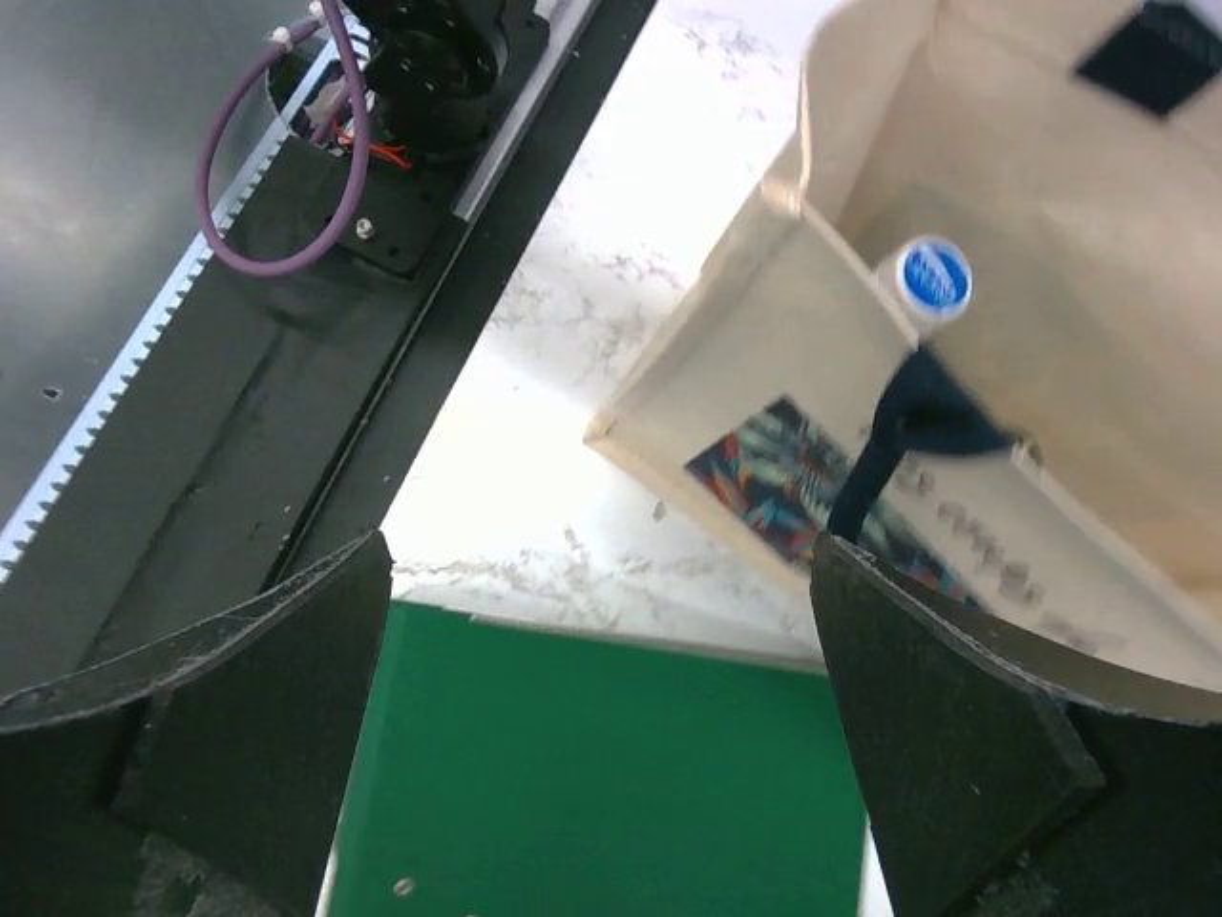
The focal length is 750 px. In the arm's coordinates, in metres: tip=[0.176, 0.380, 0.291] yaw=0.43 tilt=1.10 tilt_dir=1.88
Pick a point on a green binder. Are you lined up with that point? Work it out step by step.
Green binder: at (545, 774)
Spot straight below the gripper: (494, 604)
Offset right in the picture ≈ 0.021 m
Offset up in the picture ≈ -0.079 m
Picture right, in the arm's axes = (cos(yaw), sin(yaw)) = (cos(0.43), sin(0.43)) = (0.909, 0.417)
Picture up, in the arm's axes = (-sin(yaw), cos(yaw)) = (-0.417, 0.909)
Move = offset right · picture right + offset up · picture up = 0.021 · (0.909, 0.417) + (-0.079) · (-0.417, 0.909) = (0.052, -0.063) m
Target = tip + move = (0.176, 0.380) + (0.052, -0.063) = (0.228, 0.317) m
Distance to move = √(0.052² + (-0.063)²) = 0.082 m
Lined up (within 0.02 m)? 0.082 ≥ 0.02, so no
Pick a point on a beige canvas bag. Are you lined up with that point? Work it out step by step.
Beige canvas bag: at (969, 123)
Spot straight below the gripper: (494, 604)
Offset right in the picture ≈ 0.154 m
Offset up in the picture ≈ 0.168 m
Picture right, in the arm's axes = (cos(yaw), sin(yaw)) = (cos(0.43), sin(0.43)) = (0.909, 0.417)
Picture up, in the arm's axes = (-sin(yaw), cos(yaw)) = (-0.417, 0.909)
Move = offset right · picture right + offset up · picture up = 0.154 · (0.909, 0.417) + 0.168 · (-0.417, 0.909) = (0.070, 0.217) m
Target = tip + move = (0.176, 0.380) + (0.070, 0.217) = (0.246, 0.597) m
Distance to move = √(0.070² + 0.217²) = 0.228 m
Lined up (within 0.02 m)? 0.228 ≥ 0.02, so no
